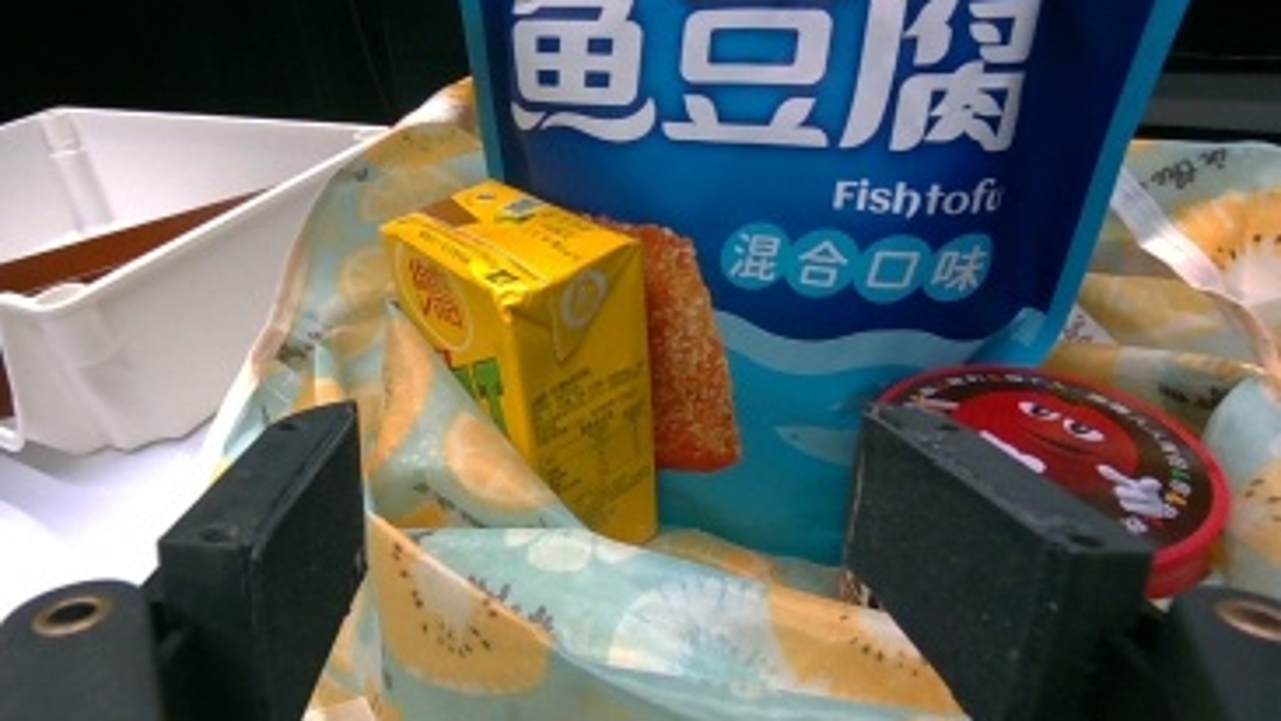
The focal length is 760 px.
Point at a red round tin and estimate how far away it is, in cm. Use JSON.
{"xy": [1065, 442], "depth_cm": 15.5}
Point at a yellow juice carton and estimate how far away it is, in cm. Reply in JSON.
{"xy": [533, 334], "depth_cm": 17.4}
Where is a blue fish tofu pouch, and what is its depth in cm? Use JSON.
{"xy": [831, 194], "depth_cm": 17.2}
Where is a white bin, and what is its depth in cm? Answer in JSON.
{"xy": [92, 334], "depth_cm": 26.8}
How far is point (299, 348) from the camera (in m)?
0.22
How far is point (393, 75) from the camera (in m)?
1.62
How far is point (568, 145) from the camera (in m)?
0.20
